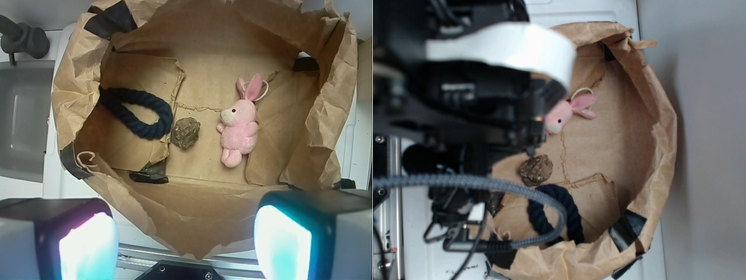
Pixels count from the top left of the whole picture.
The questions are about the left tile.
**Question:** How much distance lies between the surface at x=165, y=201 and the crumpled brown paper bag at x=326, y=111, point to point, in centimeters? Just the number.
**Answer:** 16.0

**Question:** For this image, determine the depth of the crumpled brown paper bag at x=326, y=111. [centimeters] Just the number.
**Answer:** 14.2

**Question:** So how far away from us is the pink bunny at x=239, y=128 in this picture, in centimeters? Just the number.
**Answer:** 21.6

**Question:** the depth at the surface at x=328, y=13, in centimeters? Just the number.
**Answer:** 13.5

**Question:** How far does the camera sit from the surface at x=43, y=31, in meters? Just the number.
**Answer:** 0.256

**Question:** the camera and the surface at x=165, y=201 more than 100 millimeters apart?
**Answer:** yep

